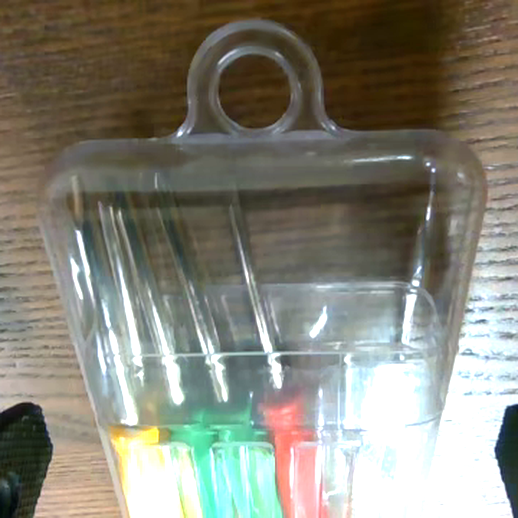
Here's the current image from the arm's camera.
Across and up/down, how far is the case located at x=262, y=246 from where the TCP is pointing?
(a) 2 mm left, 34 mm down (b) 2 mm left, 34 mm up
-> b
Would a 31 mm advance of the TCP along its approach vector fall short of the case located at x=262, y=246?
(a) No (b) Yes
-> a
